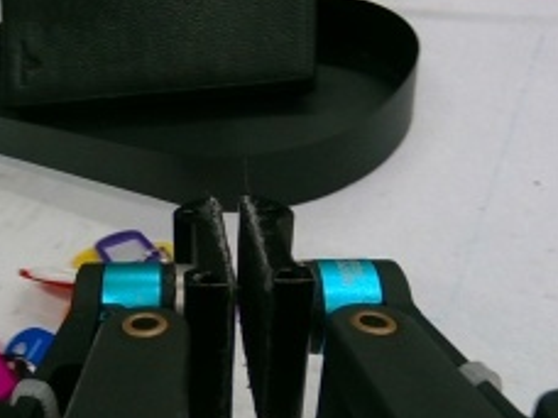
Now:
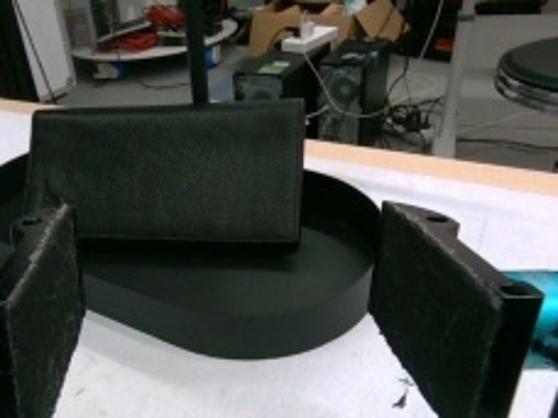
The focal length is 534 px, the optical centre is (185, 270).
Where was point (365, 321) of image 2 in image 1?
[393, 159]
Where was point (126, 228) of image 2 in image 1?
[116, 85]
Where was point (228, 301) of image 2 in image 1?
[236, 153]
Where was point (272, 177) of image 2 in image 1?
[279, 2]
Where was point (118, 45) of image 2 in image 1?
out of view
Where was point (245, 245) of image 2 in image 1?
[253, 90]
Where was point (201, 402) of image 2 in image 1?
hidden
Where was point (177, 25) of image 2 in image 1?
out of view
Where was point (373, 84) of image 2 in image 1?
out of view
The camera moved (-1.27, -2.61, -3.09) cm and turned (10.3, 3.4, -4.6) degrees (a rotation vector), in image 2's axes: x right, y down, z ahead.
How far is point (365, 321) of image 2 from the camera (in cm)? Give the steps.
In image 1: (393, 159)
Lens distortion: small
With the camera's turn undone = (393, 159) rotated by (-10.3, -3.4, 4.6) degrees = (358, 273)
Disparity in y = 273 − 321 = -48 px
Pixels from centre = 273 − 270 = 3 px
Depth = (focal length × move down − pixels from centre × move ahead) ÷ disparity = (534 × (-2.61) − 3 × (-3.09)) ÷ (-48) = (-1393.74 − (-9.27)) ÷ (-48) = -1384.47 ÷ (-48) = 28.8 cm
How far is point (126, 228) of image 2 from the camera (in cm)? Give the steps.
In image 1: (116, 85)
Lens distortion: small
With the camera's turn undone = (116, 85) rotated by (-10.3, -3.4, 4.6) degrees = (98, 180)
Disparity in y = 180 − 228 = -48 px
Pixels from centre = 180 − 270 = -90 px
Depth = (focal length × move down − pixels from centre × move ahead) ÷ disparity = (534 × (-2.61) − (-90) × (-3.09)) ÷ (-48) = (-1393.74 − 278.1) ÷ (-48) = -1671.84 ÷ (-48) = 34.8 cm
